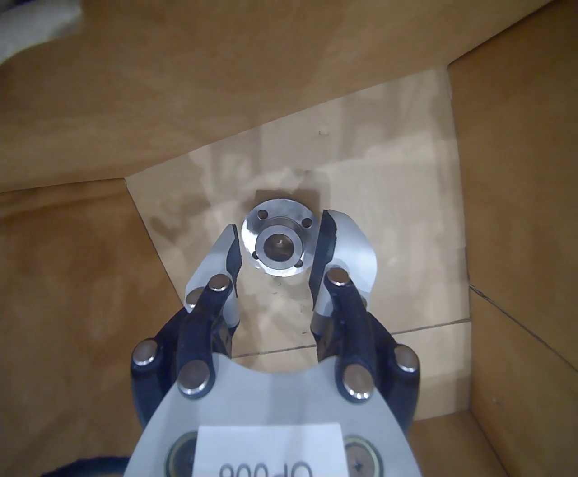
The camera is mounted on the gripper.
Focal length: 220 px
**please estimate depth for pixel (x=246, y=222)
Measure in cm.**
14.4 cm

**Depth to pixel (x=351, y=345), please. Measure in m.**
0.064 m

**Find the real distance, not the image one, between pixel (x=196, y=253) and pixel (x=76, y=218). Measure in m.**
0.074 m

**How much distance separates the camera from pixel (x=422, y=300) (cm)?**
15.7 cm

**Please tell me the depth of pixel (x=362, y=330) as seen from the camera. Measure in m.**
0.068 m

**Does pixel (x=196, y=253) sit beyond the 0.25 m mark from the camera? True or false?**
False

